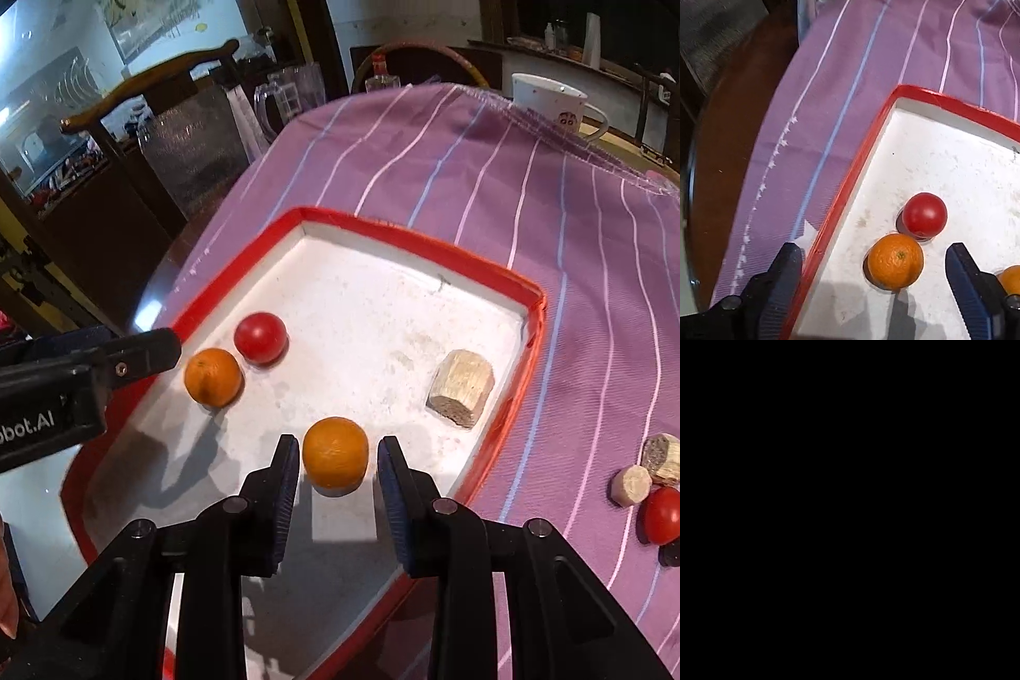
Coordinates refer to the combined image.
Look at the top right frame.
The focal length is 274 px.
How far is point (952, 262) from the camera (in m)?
0.11
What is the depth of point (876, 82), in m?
0.26
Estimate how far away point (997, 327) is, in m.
0.07
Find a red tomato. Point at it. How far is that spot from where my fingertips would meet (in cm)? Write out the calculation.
Where the fingertips would meet: pixel (873, 246), depth ≈ 13.1 cm
Red tomato: pixel (925, 217), depth ≈ 17.8 cm
Ahead = object depth - fingertip depth = 17.8 - 13.1 = 4.7 cm
Right of the fingertips ≈ 3.4 cm
Down from the fingertips ≈ -0.7 cm
Total distance = √(ahead² + right² + down²) = √(4.7² + 3.4² + (-0.7)²) = 5.8 cm
